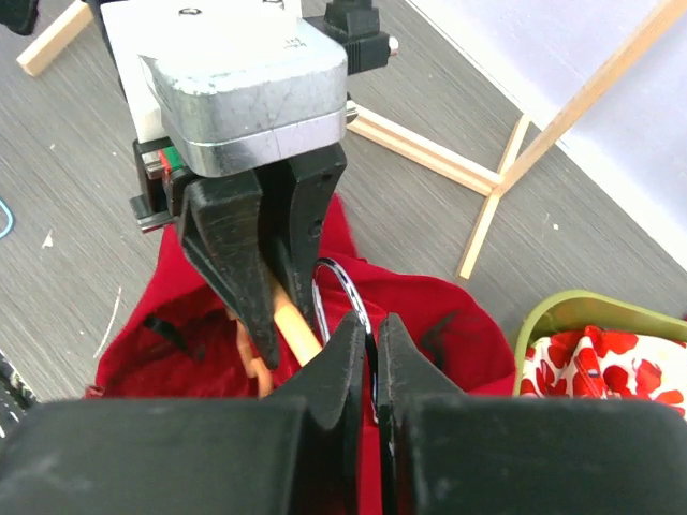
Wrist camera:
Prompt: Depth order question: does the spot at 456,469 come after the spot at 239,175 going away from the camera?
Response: No

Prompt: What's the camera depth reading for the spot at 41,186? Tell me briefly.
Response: I'd say 565 millimetres.

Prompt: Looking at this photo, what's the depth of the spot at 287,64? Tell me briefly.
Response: Depth: 106 millimetres.

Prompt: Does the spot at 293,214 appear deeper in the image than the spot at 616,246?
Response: No

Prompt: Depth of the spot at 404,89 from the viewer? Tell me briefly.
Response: It's about 668 millimetres away.

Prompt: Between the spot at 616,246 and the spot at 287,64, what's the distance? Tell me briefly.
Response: 655 millimetres

